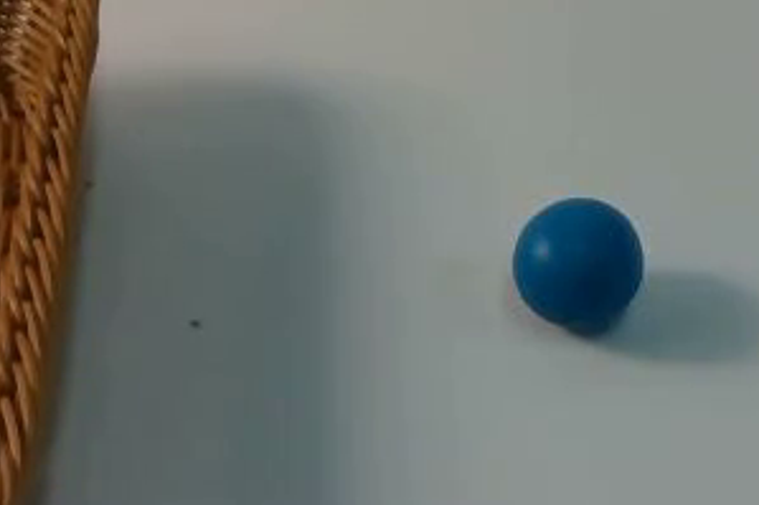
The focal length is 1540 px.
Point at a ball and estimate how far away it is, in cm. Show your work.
Pixel: (577, 262)
Edges: (519, 233), (637, 292)
Size in the image = √((637 - 519)² + (292 - 233)²) = 132 px
Physical size ≈ 4.4 cm
Distance = focal length · physical size / size in the image = 1540 · 4.4 / 132 = 51.3 cm
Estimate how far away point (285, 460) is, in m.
0.491
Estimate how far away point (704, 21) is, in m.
0.649
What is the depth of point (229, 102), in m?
0.606
